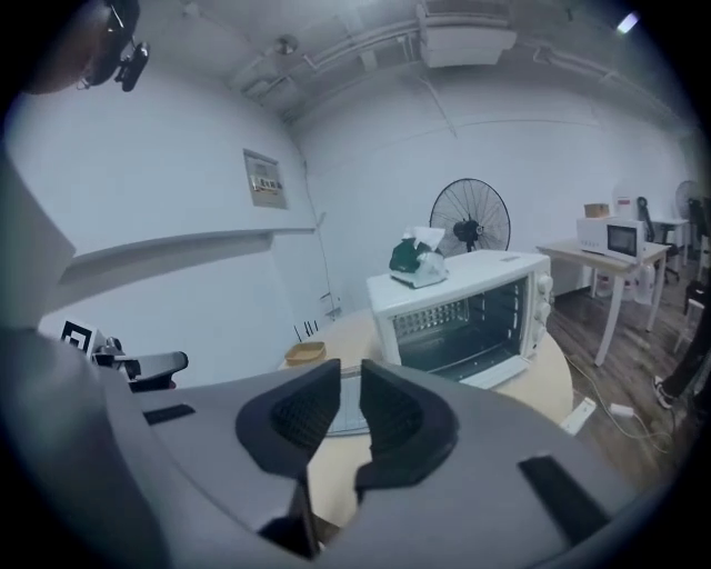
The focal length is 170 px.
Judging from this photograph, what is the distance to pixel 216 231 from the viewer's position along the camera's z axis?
0.873 meters

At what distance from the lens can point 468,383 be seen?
0.983 ft

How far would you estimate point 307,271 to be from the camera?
1.765 meters

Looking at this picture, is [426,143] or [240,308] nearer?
[240,308]

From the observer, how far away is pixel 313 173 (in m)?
1.848

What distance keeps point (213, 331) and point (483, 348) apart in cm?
137.4

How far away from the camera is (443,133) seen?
1.292 meters

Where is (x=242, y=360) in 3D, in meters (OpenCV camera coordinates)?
(-0.802, 0.582, 1.019)

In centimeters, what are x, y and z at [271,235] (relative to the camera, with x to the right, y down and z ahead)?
(-74.5, -41.3, 141.3)

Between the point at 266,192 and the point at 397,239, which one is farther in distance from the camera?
the point at 397,239

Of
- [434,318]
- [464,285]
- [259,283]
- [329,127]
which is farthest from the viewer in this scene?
[329,127]

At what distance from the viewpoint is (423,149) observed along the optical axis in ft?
4.632

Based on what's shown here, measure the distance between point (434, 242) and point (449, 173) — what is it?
169.0 cm

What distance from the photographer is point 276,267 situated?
1.486m

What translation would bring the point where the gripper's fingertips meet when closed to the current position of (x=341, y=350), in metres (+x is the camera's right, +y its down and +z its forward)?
(-0.041, 0.233, 0.544)

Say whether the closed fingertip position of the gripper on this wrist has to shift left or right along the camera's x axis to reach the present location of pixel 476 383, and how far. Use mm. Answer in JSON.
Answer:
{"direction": "right", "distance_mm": 282}

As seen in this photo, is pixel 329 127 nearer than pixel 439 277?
No

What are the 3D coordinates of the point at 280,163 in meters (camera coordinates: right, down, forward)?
(-0.784, -1.253, 1.510)

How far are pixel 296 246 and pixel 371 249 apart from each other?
0.815 meters

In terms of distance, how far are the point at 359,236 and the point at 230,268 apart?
1.310 metres

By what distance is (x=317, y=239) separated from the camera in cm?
198.6

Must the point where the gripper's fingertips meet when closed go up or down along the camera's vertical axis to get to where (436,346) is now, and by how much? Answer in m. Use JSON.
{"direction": "down", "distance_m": 0.150}

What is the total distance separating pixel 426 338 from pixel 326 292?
1.590 meters

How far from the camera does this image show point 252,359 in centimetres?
109.1

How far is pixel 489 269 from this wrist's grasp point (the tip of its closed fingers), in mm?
361

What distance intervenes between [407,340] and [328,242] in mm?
1666

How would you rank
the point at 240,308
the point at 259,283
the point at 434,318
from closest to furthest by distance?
the point at 434,318 → the point at 240,308 → the point at 259,283
